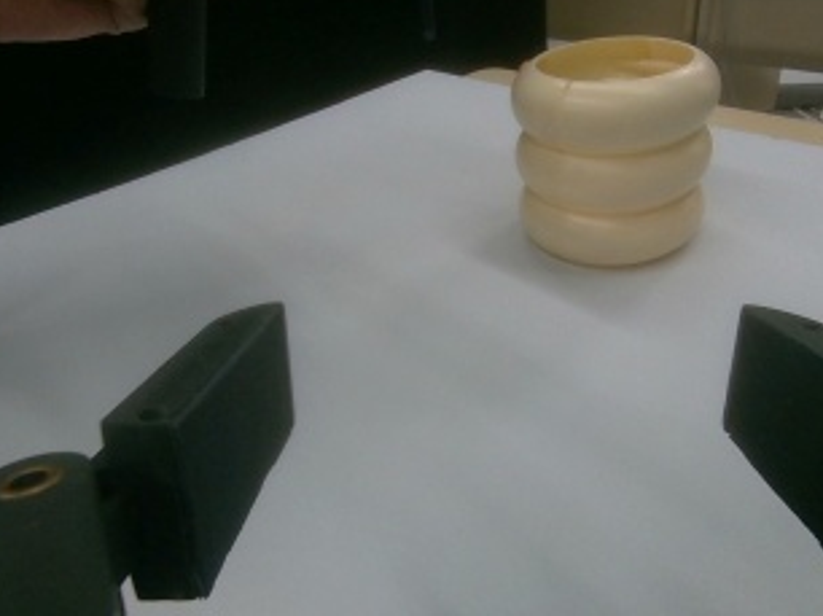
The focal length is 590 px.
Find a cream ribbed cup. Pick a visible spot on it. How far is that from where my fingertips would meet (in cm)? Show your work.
Where the fingertips would meet: at (499, 327), depth ≈ 11.2 cm
Cream ribbed cup: at (614, 143), depth ≈ 27.2 cm
Ahead = object depth - fingertip depth = 27.2 - 11.2 = 16.0 cm
Right of the fingertips ≈ 6.6 cm
Down from the fingertips ≈ -7.6 cm
Distance = √(ahead² + right² + down²) = √(16.0² + 6.6² + (-7.6)²) = 18.9 cm
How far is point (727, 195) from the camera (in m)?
0.37
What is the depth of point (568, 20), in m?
1.80
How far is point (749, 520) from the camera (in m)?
0.19
